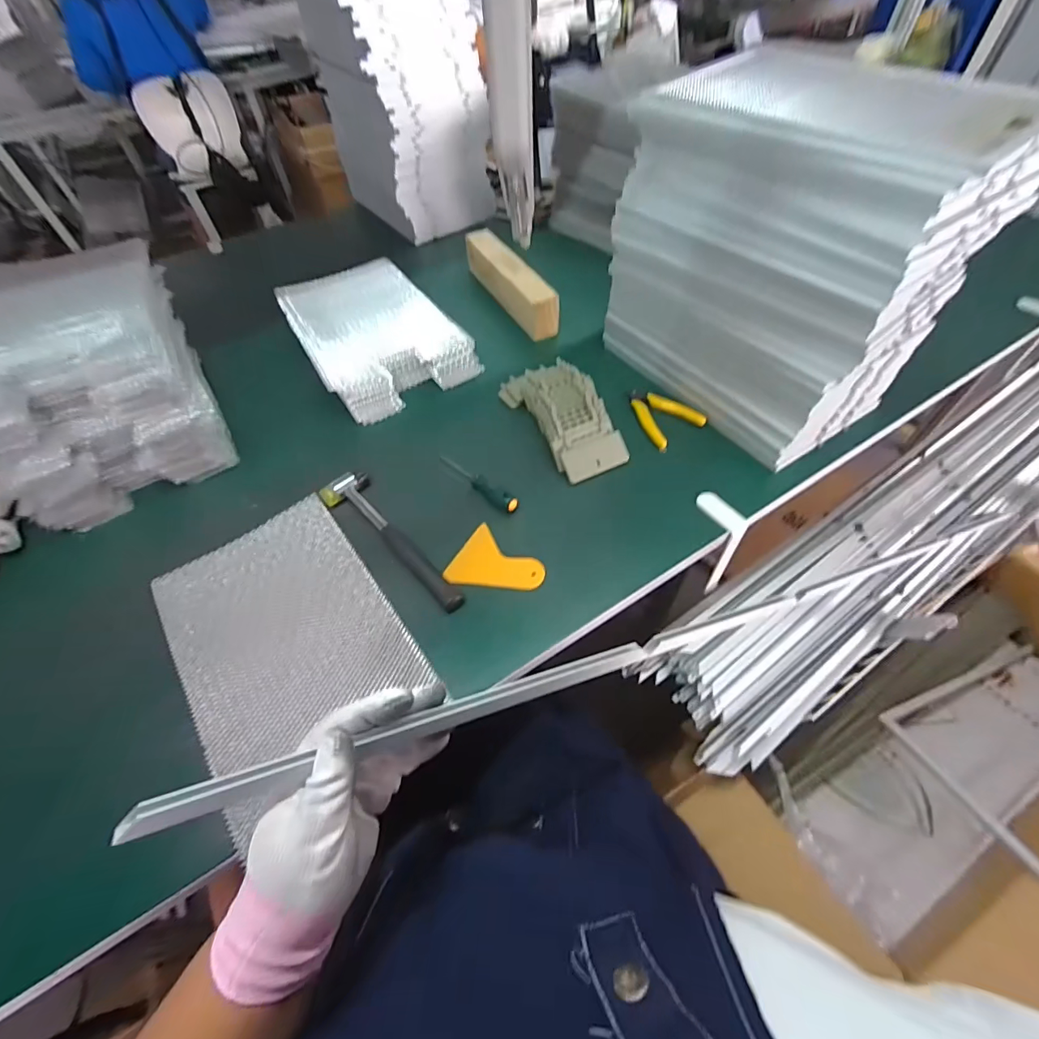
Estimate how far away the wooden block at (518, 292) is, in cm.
82.8
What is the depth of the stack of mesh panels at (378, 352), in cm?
77.6
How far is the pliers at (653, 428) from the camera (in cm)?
65.0
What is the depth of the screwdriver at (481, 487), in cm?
59.5
